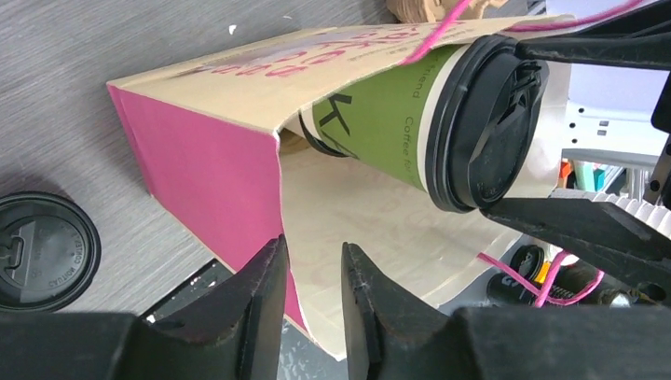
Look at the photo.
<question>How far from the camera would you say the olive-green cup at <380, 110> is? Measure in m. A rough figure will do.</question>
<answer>0.20 metres</answer>
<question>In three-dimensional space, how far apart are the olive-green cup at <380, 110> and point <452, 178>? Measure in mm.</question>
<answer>48 millimetres</answer>
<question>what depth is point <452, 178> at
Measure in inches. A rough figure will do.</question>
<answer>7 inches</answer>
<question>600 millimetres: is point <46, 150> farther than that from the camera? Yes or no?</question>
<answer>no</answer>
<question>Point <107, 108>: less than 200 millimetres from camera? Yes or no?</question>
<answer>no</answer>
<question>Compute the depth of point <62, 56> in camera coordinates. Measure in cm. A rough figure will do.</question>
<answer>31 centimetres</answer>
